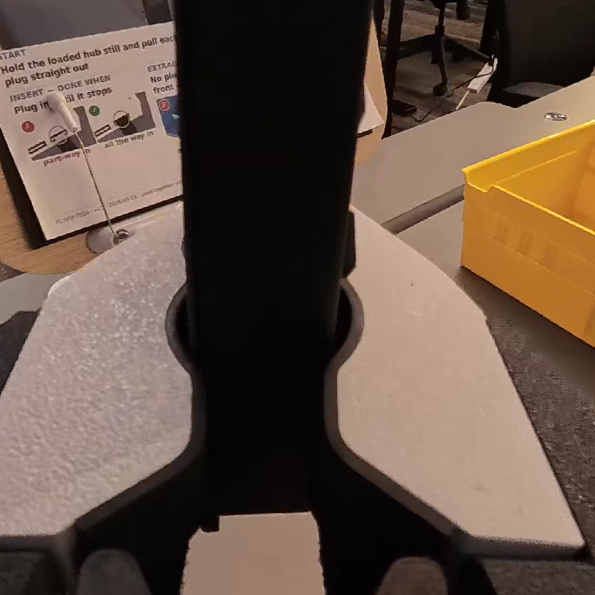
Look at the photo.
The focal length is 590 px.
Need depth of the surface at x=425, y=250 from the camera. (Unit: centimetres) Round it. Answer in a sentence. The surface at x=425, y=250 has a depth from the camera of 61 centimetres.
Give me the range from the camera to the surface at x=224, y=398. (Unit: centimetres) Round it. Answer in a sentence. The surface at x=224, y=398 sits 9 centimetres from the camera.
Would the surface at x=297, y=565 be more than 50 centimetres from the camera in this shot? nope
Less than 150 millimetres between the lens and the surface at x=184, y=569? nope
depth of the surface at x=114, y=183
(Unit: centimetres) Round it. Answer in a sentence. The distance from the camera to the surface at x=114, y=183 is 36 centimetres.
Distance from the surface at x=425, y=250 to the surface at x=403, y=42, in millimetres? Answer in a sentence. As the crow flies, the surface at x=403, y=42 to the surface at x=425, y=250 is 2996 millimetres.
